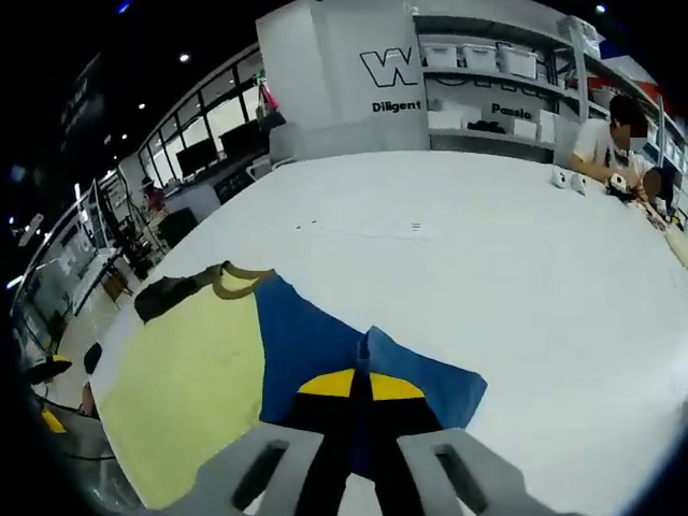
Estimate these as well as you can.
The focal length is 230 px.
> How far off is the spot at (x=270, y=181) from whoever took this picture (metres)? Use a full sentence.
Along the camera's viewing axis, the spot at (x=270, y=181) is 0.817 metres out.
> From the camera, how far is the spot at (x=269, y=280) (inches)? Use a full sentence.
In camera coordinates, the spot at (x=269, y=280) has a depth of 12.8 inches.
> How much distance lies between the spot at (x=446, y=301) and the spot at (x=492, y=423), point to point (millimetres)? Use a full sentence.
The distance separating the spot at (x=446, y=301) and the spot at (x=492, y=423) is roughly 149 millimetres.
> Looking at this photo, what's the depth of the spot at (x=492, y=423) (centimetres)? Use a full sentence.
From where the picture was taken, the spot at (x=492, y=423) is about 13.7 centimetres away.
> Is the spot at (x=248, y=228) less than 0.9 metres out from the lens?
Yes
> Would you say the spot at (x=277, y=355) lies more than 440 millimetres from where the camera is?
No
